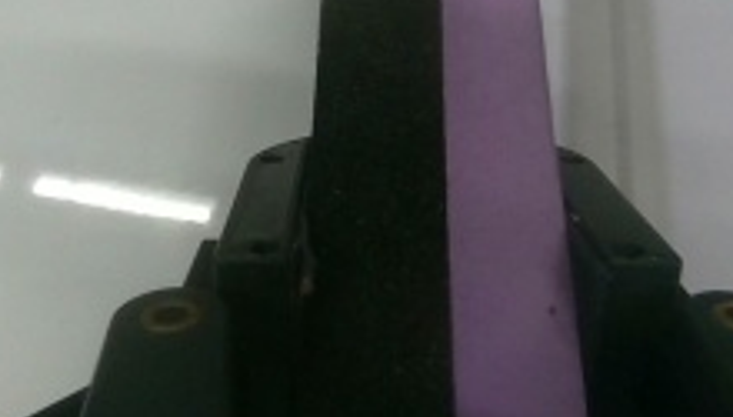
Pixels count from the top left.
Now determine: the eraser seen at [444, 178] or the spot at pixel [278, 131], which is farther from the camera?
spot at pixel [278, 131]
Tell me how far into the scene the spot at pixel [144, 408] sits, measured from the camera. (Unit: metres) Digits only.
0.059
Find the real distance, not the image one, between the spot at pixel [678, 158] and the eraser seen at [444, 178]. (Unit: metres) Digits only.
0.081
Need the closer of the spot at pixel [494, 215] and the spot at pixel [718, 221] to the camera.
spot at pixel [494, 215]
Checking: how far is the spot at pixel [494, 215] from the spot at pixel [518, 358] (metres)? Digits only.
0.017
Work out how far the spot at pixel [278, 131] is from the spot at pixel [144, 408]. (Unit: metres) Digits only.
0.088
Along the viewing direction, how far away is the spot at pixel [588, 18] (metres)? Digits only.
0.151
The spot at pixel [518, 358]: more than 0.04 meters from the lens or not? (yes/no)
yes
